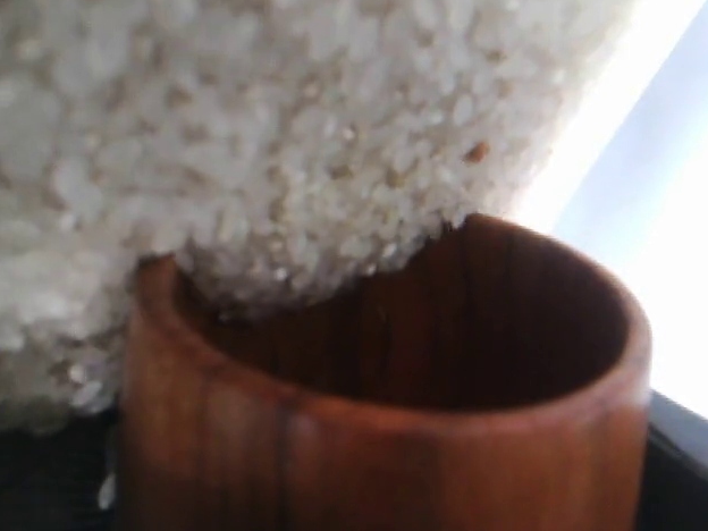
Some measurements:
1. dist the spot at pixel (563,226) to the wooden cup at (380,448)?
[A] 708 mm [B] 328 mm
B
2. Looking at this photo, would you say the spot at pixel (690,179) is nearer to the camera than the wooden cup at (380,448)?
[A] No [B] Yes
A
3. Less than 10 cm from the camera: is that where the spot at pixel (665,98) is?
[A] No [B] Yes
A
